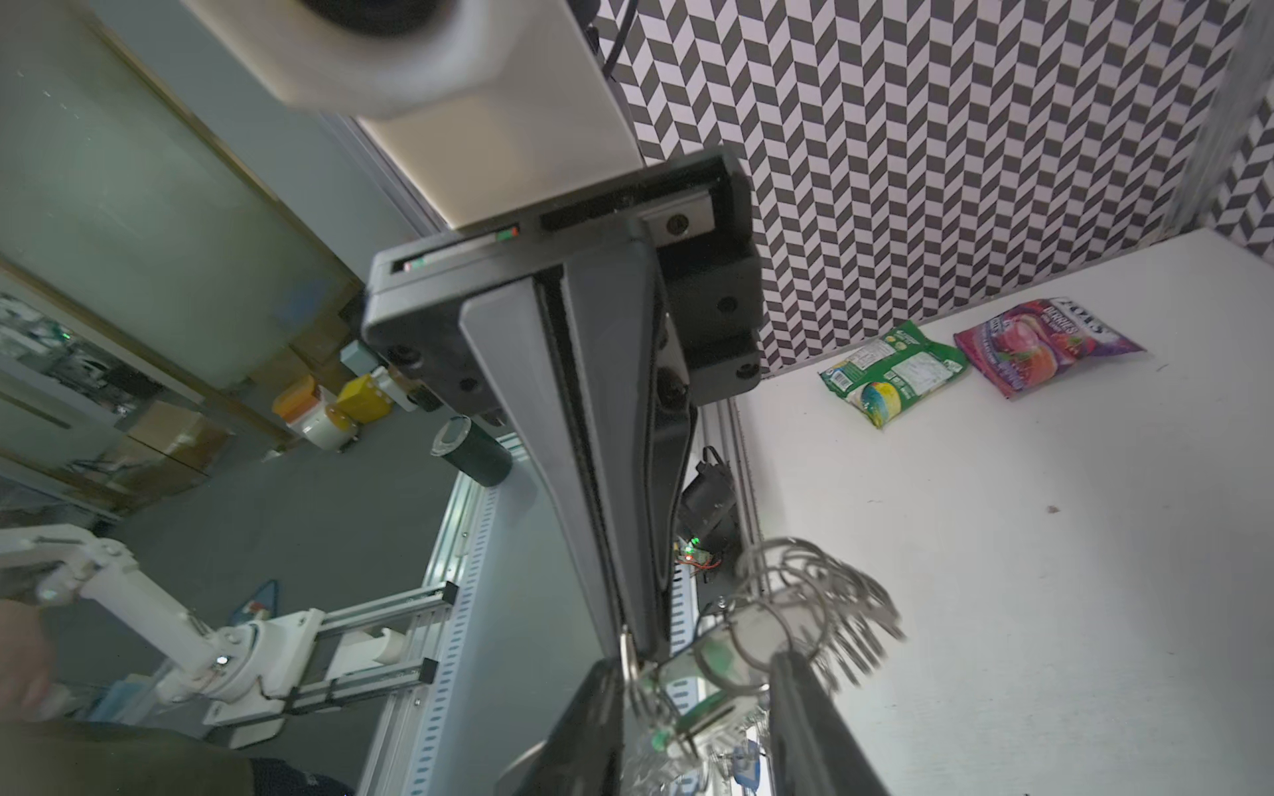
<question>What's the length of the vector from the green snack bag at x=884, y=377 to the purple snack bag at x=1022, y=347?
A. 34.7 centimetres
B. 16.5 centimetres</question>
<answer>B. 16.5 centimetres</answer>
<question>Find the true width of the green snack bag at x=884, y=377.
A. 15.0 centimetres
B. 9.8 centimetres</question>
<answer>A. 15.0 centimetres</answer>
